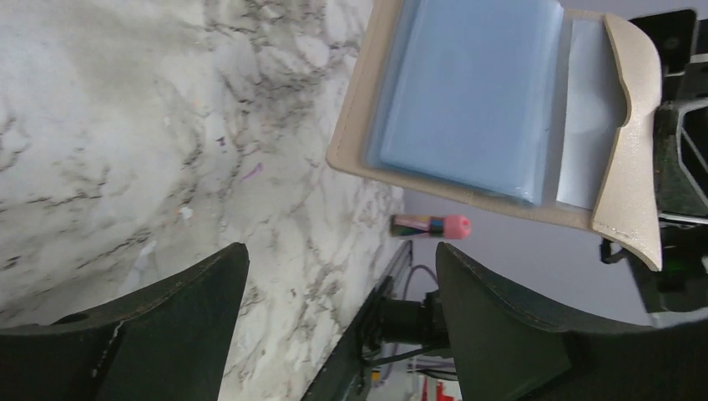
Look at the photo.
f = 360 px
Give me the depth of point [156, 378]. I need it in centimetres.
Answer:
About 8.0 cm.
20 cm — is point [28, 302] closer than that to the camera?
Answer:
yes
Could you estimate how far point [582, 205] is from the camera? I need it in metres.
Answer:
Around 0.145 m.
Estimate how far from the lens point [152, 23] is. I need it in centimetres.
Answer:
Point [152, 23] sits about 15.4 cm away.
